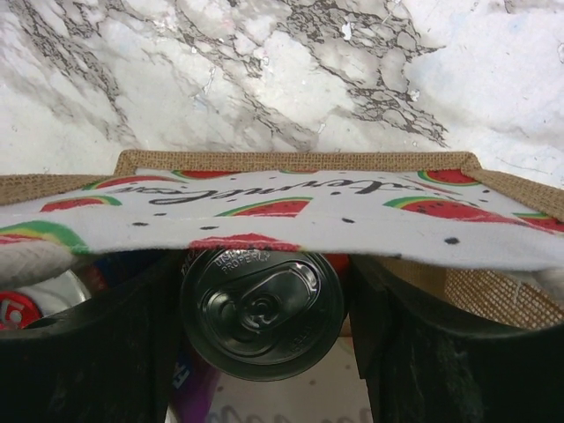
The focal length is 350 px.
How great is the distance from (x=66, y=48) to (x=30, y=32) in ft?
0.07

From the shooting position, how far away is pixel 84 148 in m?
0.22

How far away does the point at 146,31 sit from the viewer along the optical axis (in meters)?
0.21

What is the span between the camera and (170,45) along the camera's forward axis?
20.7cm

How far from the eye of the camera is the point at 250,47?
0.21m

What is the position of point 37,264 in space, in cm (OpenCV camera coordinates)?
(-5.8, 1.2, 8.0)

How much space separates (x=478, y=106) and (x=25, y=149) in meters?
0.29

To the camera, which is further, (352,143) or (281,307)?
(352,143)

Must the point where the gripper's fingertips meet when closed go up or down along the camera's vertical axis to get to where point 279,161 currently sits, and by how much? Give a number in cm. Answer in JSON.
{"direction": "up", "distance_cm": 5.0}

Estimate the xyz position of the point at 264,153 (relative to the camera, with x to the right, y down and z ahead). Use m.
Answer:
(-0.012, -0.037, 0.219)

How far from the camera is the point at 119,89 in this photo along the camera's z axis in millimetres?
214

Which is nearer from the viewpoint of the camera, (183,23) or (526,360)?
(526,360)

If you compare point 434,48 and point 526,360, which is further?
point 434,48

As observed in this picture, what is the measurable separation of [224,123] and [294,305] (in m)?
0.14

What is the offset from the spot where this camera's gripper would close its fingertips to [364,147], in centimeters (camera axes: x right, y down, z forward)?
(5.8, -5.9, 6.9)

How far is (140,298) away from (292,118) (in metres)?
0.15

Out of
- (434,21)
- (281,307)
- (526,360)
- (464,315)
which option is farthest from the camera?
(434,21)

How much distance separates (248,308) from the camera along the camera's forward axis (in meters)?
0.11

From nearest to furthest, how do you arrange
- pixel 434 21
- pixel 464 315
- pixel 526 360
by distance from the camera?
pixel 526 360
pixel 464 315
pixel 434 21

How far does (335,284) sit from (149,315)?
58mm

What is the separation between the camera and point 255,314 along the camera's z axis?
114 millimetres

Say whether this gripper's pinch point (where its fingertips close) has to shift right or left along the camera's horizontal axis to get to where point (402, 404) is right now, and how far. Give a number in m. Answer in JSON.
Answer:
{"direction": "right", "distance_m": 0.035}

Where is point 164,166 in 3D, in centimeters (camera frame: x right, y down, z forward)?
(-7.5, -2.9, 21.9)

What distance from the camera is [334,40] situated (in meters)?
0.20

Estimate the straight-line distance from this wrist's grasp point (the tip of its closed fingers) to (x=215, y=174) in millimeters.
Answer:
79

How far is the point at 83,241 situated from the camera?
0.298ft

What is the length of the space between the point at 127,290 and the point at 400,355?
0.244 ft
